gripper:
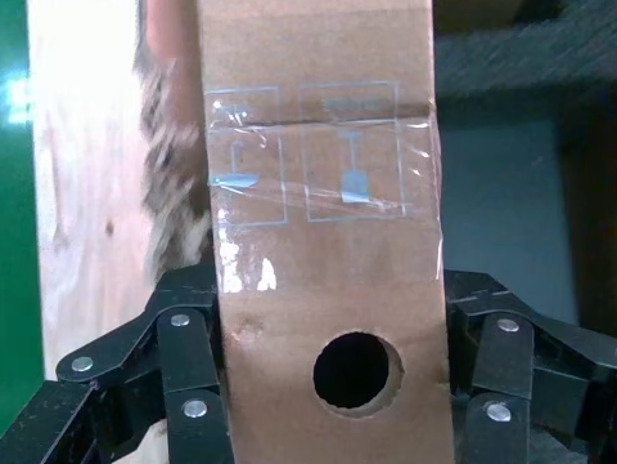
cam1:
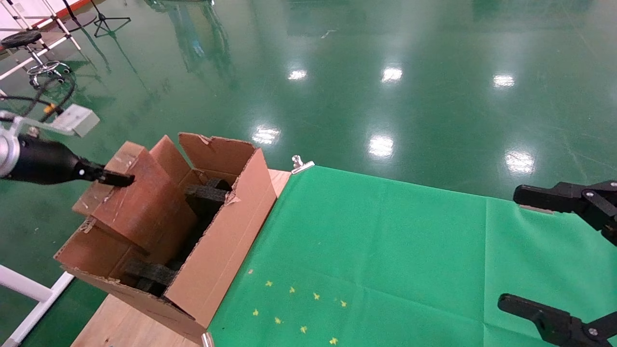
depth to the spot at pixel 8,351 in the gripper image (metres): 1.08
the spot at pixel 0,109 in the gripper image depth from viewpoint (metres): 1.12
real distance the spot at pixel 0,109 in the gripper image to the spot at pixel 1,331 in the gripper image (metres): 0.45
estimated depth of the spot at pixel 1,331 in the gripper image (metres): 1.09
